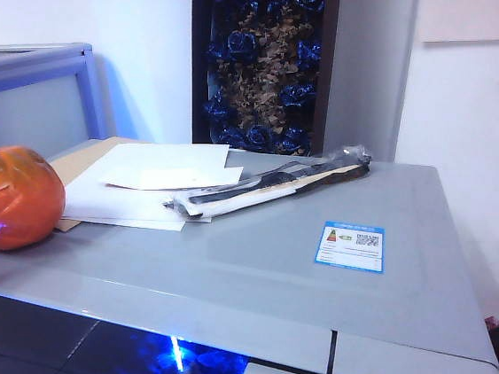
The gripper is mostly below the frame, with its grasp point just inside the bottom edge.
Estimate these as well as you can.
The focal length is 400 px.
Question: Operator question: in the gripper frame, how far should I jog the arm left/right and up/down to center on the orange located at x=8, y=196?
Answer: Left by 5.4 inches; down by 2.1 inches

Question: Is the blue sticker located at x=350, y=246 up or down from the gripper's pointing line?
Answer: Down

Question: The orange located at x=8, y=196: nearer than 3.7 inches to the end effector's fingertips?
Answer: No

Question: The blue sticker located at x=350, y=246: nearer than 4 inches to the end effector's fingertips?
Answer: No

